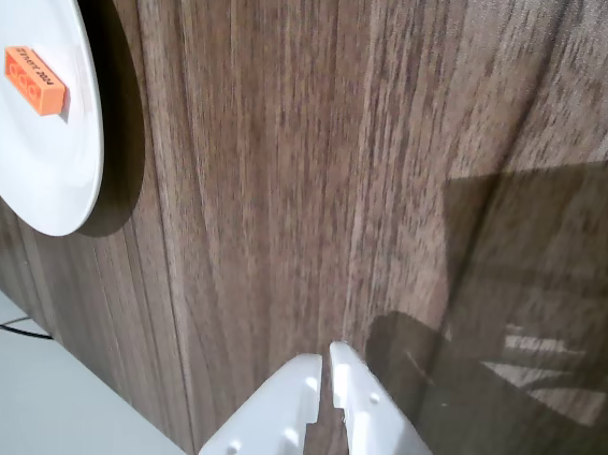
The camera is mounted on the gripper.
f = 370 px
Input: Should the camera swing left or right to carry the lego block at (29, 74) away from the centre of the view?
Output: right
Input: If the plate at (41, 162) were shoved to the right across the picture, would it head toward the edge or the middle?
Output: the middle
